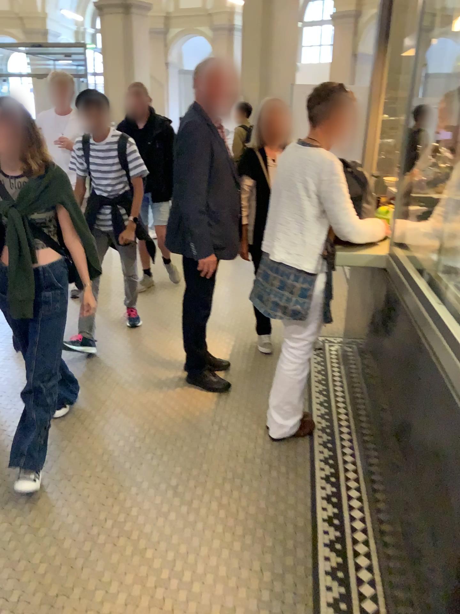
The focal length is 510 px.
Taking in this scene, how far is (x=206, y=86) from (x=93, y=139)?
3.43 feet

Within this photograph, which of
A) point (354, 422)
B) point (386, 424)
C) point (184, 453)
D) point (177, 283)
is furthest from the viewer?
point (177, 283)

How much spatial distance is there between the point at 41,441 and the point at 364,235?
5.20 ft

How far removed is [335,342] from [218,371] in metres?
0.91

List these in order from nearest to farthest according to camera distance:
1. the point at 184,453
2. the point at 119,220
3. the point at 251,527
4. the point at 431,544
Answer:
the point at 431,544
the point at 251,527
the point at 184,453
the point at 119,220

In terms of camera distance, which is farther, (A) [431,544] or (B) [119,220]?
(B) [119,220]

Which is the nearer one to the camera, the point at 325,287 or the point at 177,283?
the point at 325,287

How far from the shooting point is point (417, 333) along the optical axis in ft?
4.81

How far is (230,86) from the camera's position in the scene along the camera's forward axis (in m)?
2.55

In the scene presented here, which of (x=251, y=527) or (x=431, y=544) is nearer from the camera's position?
(x=431, y=544)

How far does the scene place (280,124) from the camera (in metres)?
3.10

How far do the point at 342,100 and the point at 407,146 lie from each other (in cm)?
34

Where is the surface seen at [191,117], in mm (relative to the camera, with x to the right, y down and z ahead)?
(-191, -913, 2486)

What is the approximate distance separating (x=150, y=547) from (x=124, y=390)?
1190mm

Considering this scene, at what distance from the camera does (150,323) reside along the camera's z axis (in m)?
3.89

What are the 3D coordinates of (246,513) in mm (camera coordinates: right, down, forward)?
(64, 846, 2078)

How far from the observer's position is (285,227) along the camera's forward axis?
7.06 feet

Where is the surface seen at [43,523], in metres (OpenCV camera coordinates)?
(-0.74, 0.86, 2.01)

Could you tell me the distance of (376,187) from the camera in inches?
88.6

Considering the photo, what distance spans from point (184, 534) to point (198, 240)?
4.41 feet

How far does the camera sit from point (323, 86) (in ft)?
6.68

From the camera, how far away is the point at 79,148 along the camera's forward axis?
3.35 meters

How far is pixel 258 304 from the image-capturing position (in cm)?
233
